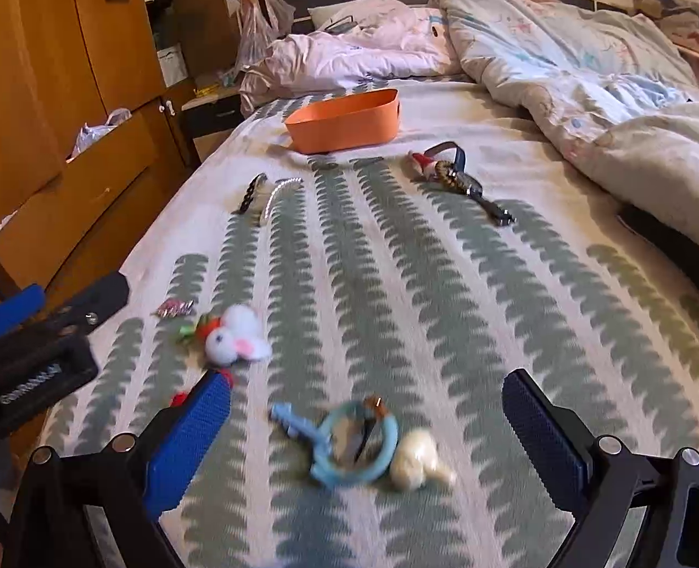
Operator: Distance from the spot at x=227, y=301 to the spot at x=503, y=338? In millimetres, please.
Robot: About 254 millimetres.
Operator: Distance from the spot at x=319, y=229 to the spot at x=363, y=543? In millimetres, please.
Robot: About 314 millimetres.
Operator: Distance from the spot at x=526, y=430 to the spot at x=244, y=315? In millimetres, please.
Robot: About 238 millimetres.
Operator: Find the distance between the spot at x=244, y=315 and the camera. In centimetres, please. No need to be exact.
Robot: About 28 centimetres.
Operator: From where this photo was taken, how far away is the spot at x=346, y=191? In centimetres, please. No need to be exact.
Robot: About 45 centimetres.
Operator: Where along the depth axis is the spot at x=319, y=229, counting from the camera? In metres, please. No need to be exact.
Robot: About 0.38 metres.
